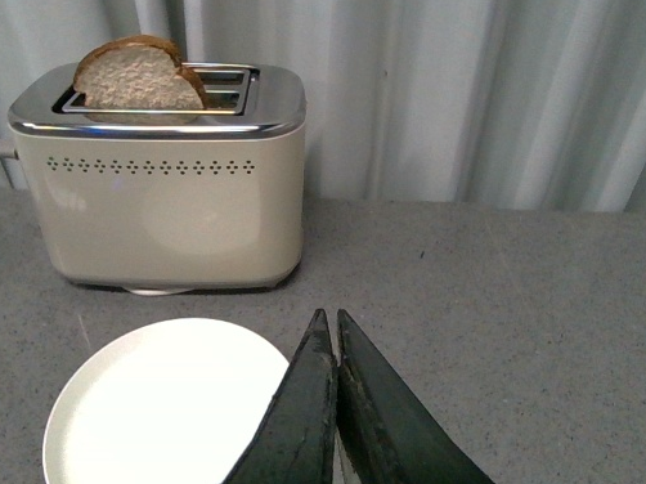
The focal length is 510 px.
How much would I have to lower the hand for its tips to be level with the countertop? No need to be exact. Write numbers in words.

twenty-seven centimetres

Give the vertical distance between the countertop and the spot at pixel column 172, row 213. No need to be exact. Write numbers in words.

ten centimetres

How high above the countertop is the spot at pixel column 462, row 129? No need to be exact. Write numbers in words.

ten centimetres

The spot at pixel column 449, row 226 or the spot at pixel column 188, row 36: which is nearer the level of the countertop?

the spot at pixel column 449, row 226

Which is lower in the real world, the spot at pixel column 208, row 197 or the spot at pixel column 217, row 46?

the spot at pixel column 208, row 197

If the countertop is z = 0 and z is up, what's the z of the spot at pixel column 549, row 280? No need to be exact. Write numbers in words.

zero centimetres

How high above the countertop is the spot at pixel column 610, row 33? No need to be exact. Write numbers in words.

twenty-one centimetres

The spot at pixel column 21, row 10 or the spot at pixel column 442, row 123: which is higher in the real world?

the spot at pixel column 21, row 10

